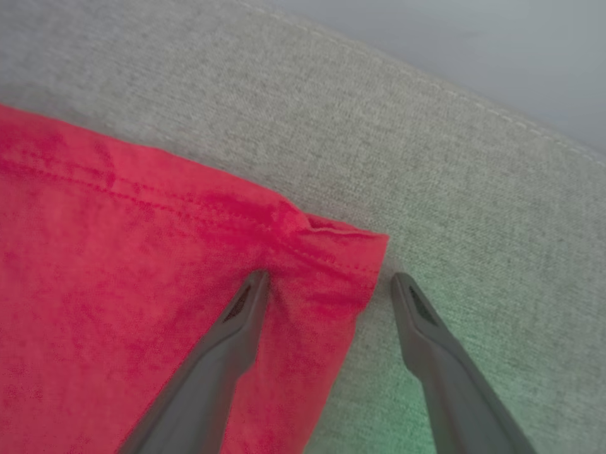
Give the depth of point (403, 154) relative to the camera.
A: 12.8 centimetres B: 8.9 centimetres
A: 12.8 centimetres
I'm checking: point (482, 256) further than 9 centimetres from the camera?
A: Yes B: No
A: Yes
What depth would a depth sensor at the camera report for point (582, 372)?
A: 12.0 centimetres B: 22.2 centimetres C: 41.1 centimetres
A: 12.0 centimetres
Please estimate how far point (543, 267) lies from point (536, 307).
A: 6.2 centimetres B: 1.7 centimetres C: 11.7 centimetres D: 3.3 centimetres
B: 1.7 centimetres
